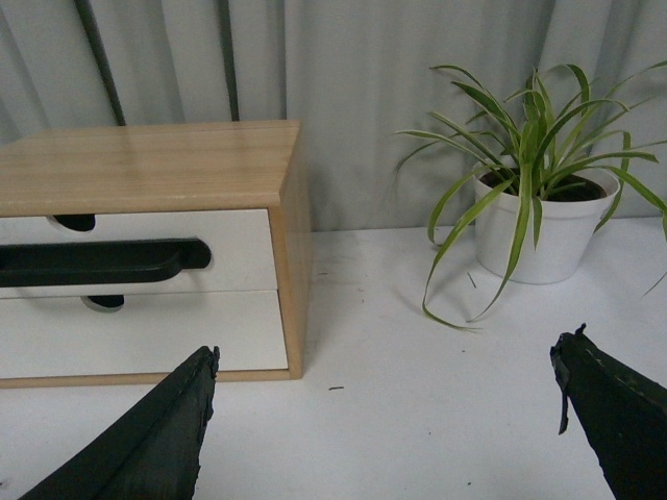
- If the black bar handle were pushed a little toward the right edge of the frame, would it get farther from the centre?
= no
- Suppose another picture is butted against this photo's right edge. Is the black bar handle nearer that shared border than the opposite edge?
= no
